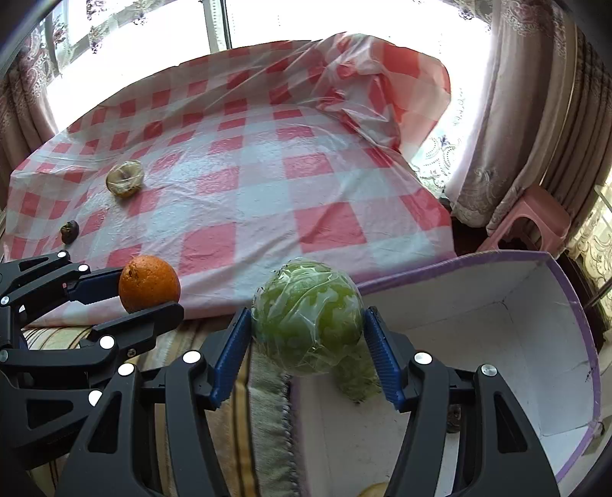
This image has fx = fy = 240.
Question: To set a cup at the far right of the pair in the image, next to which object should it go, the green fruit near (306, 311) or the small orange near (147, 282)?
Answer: the green fruit

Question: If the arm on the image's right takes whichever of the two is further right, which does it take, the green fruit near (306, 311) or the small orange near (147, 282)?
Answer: the green fruit

